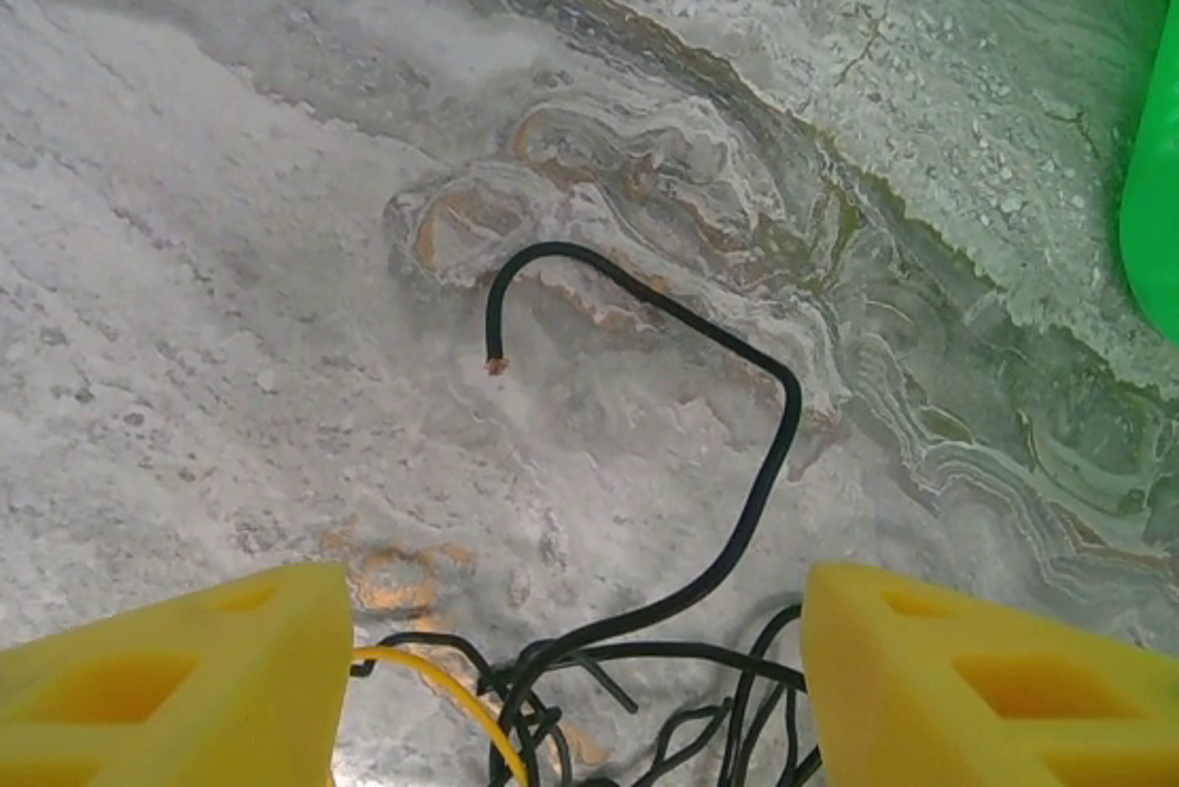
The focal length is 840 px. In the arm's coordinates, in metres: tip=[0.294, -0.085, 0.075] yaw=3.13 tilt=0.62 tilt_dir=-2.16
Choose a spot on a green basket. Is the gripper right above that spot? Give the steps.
Green basket: at (1177, 189)
Where the gripper would land: (451, 511)
Gap right in the image: about 0.160 m
Gap up in the image: about 0.065 m
Image right, in the arm's axes = (cos(yaw), sin(yaw)) = (cos(3.13), sin(3.13)) = (-1.000, 0.012)
Image up, in the arm's axes = (-sin(yaw), cos(yaw)) = (-0.012, -1.000)
Move = gap right * image right + gap up * image up = 0.160 * (-1.000, 0.012) + 0.065 * (-0.012, -1.000) = (-0.161, -0.063) m
New position = tip + move = (0.294, -0.085) + (-0.161, -0.063) = (0.133, -0.148) m
Length of the move = sqrt((-0.161)^2 + (-0.063)^2) = 0.173 m
Lined up (within 0.02 m)? 0.173 >= 0.02, so no
